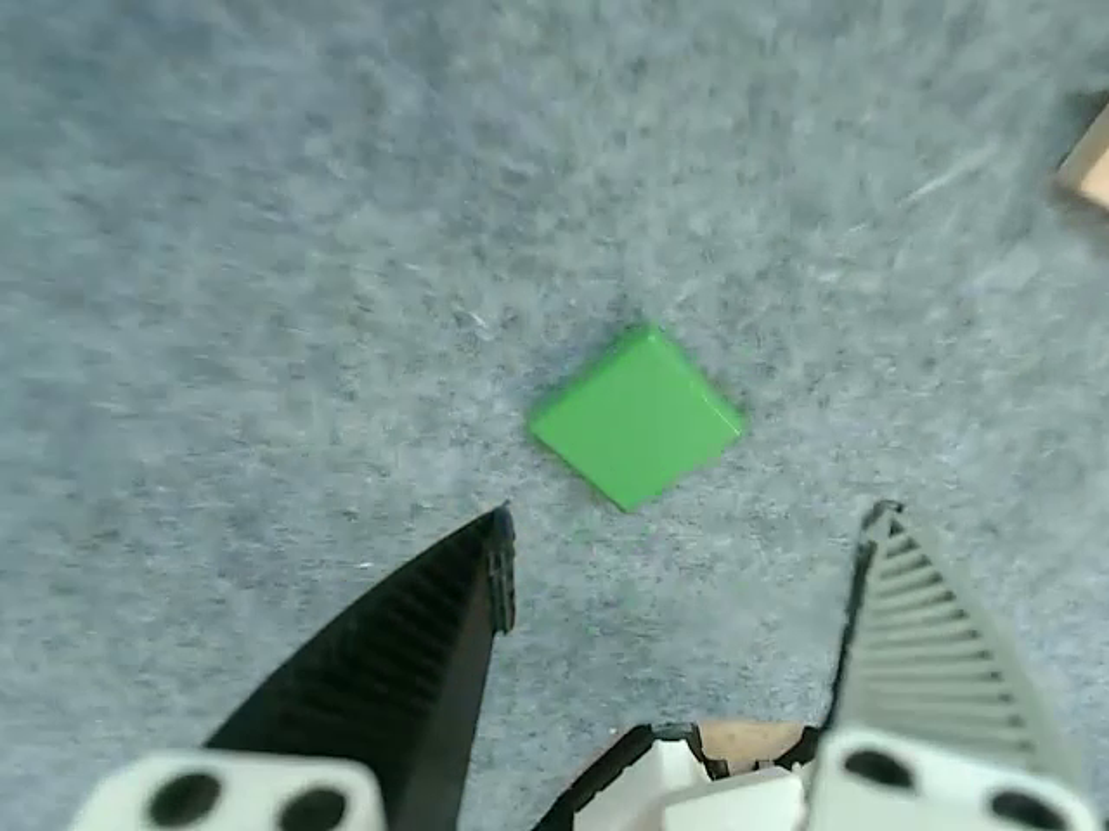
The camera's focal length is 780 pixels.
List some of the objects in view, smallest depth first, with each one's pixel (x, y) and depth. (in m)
wooden block: [1085, 172]; 0.148 m
green block: [643, 418]; 0.168 m

